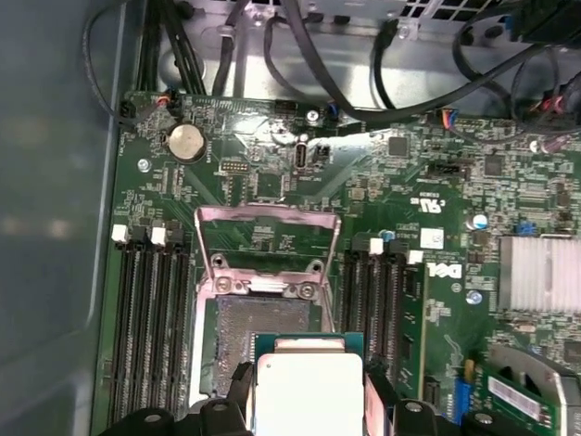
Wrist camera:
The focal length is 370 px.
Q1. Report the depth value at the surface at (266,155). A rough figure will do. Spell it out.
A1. twenty-one centimetres

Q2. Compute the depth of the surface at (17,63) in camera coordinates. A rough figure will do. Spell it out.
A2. thirteen centimetres

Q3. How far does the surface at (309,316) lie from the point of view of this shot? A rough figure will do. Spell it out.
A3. twenty-one centimetres

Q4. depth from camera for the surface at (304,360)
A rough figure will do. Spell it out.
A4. fourteen centimetres

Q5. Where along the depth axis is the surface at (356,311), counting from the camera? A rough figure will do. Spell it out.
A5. twenty-one centimetres

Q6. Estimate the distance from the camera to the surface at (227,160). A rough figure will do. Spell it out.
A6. twenty-one centimetres

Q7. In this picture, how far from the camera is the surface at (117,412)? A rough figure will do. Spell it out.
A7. twenty centimetres

